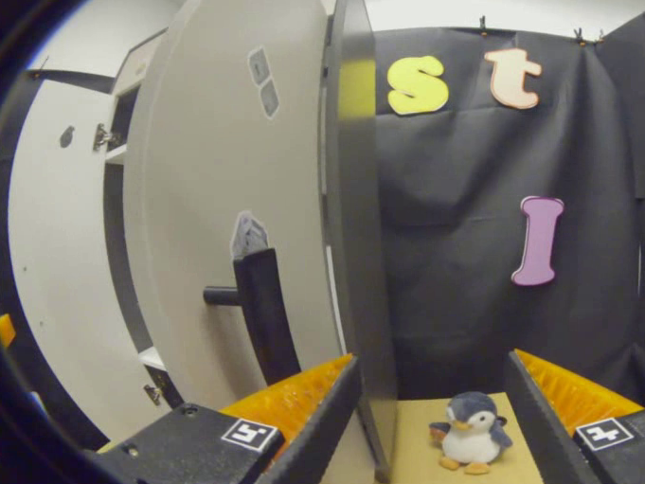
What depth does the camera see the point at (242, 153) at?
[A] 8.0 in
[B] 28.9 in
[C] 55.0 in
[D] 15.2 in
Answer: [A]
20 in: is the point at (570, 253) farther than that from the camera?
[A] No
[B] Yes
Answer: [B]
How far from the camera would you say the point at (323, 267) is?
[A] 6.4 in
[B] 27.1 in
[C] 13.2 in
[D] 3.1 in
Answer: [C]
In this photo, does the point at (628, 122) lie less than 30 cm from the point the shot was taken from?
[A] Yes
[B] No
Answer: [B]
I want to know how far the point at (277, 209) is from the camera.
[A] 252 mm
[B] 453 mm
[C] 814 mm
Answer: [A]
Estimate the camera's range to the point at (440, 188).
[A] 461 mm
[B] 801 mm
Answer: [B]
